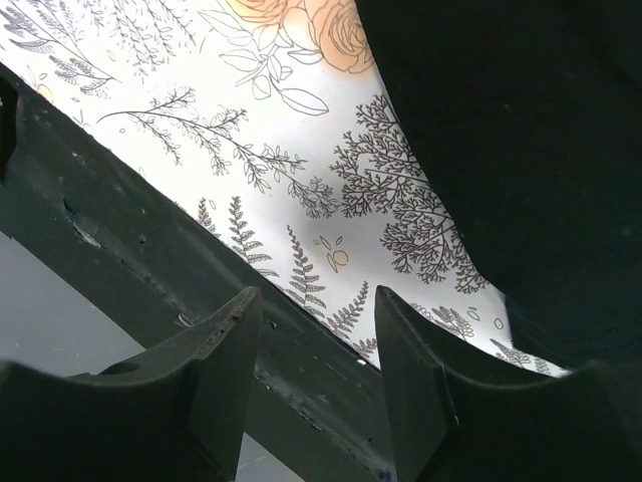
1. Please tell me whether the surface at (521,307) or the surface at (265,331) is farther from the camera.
the surface at (265,331)
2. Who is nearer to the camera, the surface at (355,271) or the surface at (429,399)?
the surface at (429,399)
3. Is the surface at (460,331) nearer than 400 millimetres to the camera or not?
yes
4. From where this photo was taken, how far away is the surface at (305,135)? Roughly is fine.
158 millimetres
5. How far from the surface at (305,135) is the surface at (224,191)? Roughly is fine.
52 millimetres
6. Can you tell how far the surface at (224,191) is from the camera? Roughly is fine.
186 millimetres
